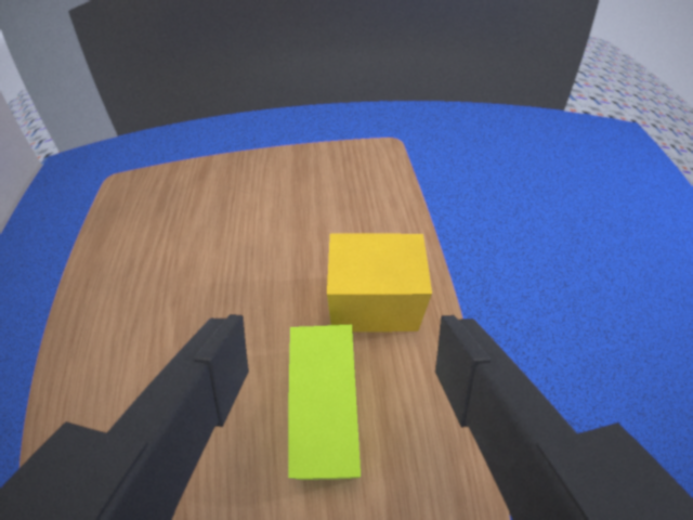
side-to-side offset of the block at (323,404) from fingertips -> Left by 1.0 centimeters.
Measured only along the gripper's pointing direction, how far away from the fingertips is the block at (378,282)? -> Around 7.2 centimeters.
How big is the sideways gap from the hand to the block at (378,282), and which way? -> Right by 2.1 centimeters.
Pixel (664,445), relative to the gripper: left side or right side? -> Right.
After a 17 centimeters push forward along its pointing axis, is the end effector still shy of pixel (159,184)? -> Yep.
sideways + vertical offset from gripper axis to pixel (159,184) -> Left by 19.5 centimeters, then up by 6.9 centimeters.
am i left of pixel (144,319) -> Nope.
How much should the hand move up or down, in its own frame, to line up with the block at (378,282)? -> Up by 0.6 centimeters.
